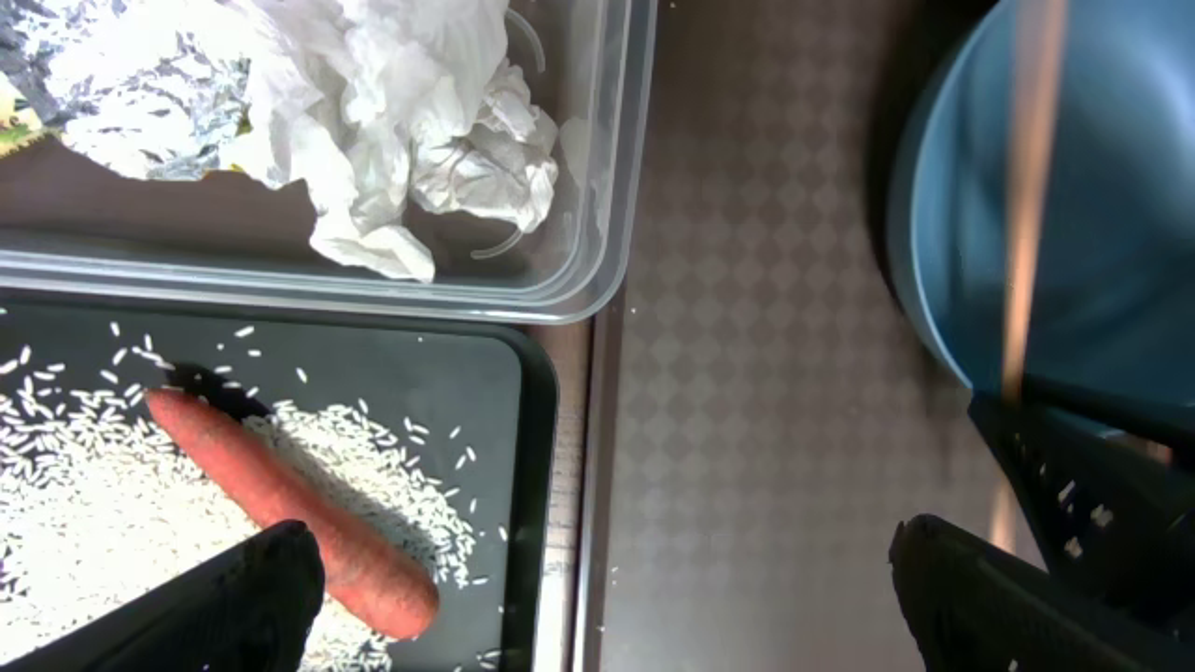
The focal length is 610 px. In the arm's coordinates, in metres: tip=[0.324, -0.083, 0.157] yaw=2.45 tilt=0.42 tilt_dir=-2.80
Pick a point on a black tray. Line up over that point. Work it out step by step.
Black tray: pixel (454, 374)
Going straight down, the gripper lands at: (512, 380)
Offset right in the image: about -0.023 m
Offset up in the image: about 0.003 m
Image right, in the arm's axes = (cos(yaw), sin(yaw)) = (cos(2.45), sin(2.45)) = (-0.770, 0.638)
Image up, in the arm's axes = (-sin(yaw), cos(yaw)) = (-0.638, -0.770)
Move = offset right * image right + offset up * image up = -0.023 * (-0.770, 0.638) + 0.003 * (-0.638, -0.770) = (0.016, -0.017) m
Goal = tip + move = (0.324, -0.083) + (0.016, -0.017) = (0.340, -0.100) m
Distance to move = sqrt(0.016^2 + (-0.017)^2) = 0.023 m
Lined up before moving (within 0.02 m)? 0.023 >= 0.02, so no
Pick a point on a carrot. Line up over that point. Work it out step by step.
Carrot: pixel (379, 581)
Going straight down, the gripper lands at: (512, 380)
Offset right in the image: about -0.051 m
Offset up in the image: about -0.071 m
Image right, in the arm's axes = (cos(yaw), sin(yaw)) = (cos(2.45), sin(2.45)) = (-0.770, 0.638)
Image up, in the arm's axes = (-sin(yaw), cos(yaw)) = (-0.638, -0.770)
Move = offset right * image right + offset up * image up = -0.051 * (-0.770, 0.638) + (-0.071) * (-0.638, -0.770) = (0.085, 0.022) m
Goal = tip + move = (0.324, -0.083) + (0.085, 0.022) = (0.409, -0.061) m
Distance to move = sqrt(0.085^2 + 0.022^2) = 0.088 m
Lined up before moving (within 0.02 m)? 0.088 >= 0.02, so no
